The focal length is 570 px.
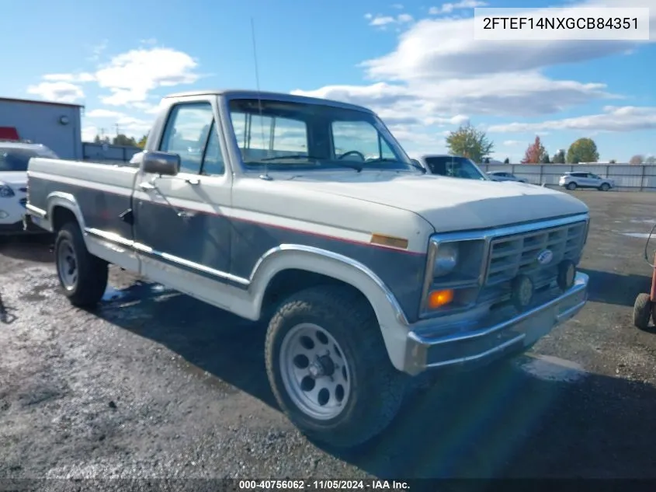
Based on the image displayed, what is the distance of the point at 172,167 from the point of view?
3.99m

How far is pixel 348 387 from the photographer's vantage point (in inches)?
126

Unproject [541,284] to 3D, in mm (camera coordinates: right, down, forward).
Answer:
(1417, 258, 3773)

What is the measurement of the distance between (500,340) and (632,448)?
1.17 meters

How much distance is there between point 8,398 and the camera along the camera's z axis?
155 inches

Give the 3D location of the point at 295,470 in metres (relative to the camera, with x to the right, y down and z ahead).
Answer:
(-0.18, 1.26, 3.18)

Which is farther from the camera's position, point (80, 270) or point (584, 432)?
point (80, 270)

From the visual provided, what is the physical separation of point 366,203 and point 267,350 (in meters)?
1.19

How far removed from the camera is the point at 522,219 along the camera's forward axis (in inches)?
133

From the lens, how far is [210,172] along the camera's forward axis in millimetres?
4160

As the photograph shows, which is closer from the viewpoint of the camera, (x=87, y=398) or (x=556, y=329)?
(x=87, y=398)

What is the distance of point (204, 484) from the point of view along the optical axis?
3021mm

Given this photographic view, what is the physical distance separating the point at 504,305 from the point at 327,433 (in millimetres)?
1313

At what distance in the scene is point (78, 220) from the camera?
18.5 ft

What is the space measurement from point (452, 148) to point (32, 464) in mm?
48900

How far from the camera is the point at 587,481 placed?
311 centimetres

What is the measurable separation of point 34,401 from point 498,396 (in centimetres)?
328

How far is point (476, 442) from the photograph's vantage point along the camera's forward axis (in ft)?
11.6

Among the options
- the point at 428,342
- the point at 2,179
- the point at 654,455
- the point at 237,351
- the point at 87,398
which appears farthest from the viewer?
the point at 2,179

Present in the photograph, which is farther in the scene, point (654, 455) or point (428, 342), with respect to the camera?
point (654, 455)

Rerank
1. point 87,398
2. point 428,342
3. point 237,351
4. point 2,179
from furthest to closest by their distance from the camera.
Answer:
point 2,179, point 237,351, point 87,398, point 428,342

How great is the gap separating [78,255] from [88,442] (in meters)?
2.73

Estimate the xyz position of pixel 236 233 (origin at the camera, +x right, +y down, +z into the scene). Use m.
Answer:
(-0.61, -0.08, 3.79)
